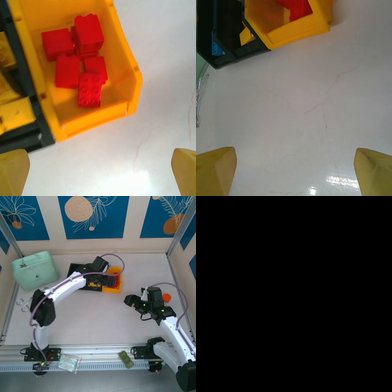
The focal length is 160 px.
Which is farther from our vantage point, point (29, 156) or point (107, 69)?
point (107, 69)

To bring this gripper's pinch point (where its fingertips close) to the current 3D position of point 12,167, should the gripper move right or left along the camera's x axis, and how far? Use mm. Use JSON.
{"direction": "left", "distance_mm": 44}

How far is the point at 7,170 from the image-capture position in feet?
0.246

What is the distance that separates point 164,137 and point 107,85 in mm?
135

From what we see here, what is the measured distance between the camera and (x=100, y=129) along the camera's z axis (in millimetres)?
255

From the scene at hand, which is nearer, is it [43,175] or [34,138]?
[34,138]

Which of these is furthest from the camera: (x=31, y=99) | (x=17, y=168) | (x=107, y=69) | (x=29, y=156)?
(x=107, y=69)

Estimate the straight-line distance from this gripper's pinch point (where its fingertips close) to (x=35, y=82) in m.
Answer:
0.109

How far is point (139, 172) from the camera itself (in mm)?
260

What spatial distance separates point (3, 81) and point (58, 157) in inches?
5.03

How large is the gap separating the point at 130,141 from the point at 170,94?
0.382 feet

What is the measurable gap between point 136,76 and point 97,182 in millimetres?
169

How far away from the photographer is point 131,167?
0.846 ft

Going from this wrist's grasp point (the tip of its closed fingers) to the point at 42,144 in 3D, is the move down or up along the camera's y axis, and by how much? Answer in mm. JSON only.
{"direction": "down", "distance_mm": 23}

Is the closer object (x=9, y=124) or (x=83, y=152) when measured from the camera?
(x=9, y=124)

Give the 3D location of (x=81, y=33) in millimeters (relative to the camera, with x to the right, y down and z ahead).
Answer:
(-22, -86, 212)

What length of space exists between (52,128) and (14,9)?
13.6cm

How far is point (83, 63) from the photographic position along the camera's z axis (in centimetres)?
25.2

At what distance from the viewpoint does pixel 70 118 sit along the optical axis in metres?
0.206

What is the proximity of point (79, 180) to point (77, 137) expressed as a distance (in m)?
0.063

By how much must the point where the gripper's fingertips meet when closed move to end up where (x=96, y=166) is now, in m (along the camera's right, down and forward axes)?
(-0.003, 0.070, 0.152)

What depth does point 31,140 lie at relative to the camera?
0.190m

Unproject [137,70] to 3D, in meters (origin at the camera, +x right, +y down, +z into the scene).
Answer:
(0.048, -0.033, 0.195)

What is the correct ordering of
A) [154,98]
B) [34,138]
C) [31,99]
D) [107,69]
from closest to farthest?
[31,99]
[34,138]
[107,69]
[154,98]

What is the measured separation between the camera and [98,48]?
0.236 metres

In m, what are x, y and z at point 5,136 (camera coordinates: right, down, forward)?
(-0.126, 0.053, 0.217)

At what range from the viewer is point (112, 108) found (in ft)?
0.714
